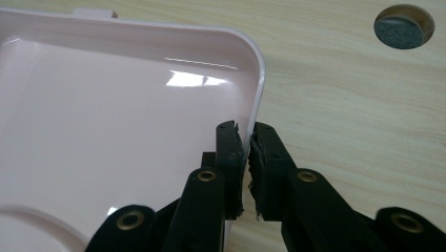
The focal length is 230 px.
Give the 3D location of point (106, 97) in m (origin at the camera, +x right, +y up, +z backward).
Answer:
(-0.103, 0.025, -0.203)

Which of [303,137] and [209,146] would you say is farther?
[303,137]

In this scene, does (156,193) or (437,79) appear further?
(437,79)

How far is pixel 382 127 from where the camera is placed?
0.199 m

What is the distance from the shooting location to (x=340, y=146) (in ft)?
0.665

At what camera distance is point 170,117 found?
187 millimetres

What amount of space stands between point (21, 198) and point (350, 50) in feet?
1.094

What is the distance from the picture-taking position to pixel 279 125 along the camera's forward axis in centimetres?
21.8

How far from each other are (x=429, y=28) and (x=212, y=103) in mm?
219

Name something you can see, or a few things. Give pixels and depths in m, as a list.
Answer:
- pink lid (130,105): 0.197 m

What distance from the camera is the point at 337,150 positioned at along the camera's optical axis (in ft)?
0.664

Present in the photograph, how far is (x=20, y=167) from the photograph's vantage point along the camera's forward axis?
20.8 cm

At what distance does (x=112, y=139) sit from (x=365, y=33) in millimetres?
257

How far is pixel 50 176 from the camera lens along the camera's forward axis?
0.201 meters

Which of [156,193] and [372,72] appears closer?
[156,193]

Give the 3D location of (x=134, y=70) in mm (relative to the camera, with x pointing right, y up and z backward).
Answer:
(-78, 48, -201)

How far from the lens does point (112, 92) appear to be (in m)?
0.203

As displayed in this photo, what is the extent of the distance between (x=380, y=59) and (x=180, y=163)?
206mm
